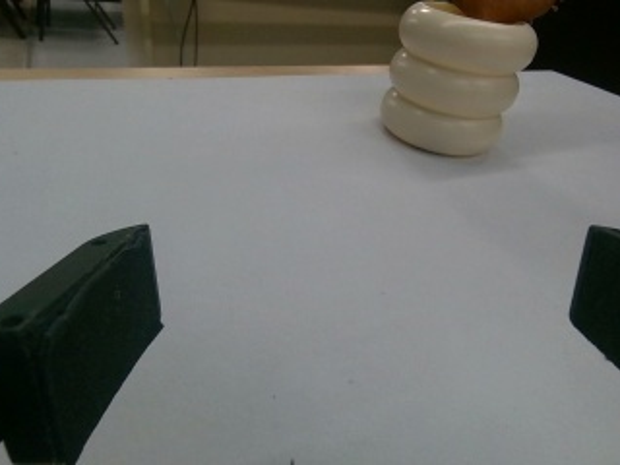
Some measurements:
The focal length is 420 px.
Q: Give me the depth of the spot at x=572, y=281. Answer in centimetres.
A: ~22.7 centimetres
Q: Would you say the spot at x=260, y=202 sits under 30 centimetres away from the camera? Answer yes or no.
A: yes
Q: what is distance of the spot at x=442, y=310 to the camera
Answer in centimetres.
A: ~19.8 centimetres
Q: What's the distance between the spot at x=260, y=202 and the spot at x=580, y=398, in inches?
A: ~7.2 inches
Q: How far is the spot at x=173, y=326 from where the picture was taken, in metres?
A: ~0.172 metres
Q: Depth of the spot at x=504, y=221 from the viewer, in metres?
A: ~0.269 metres
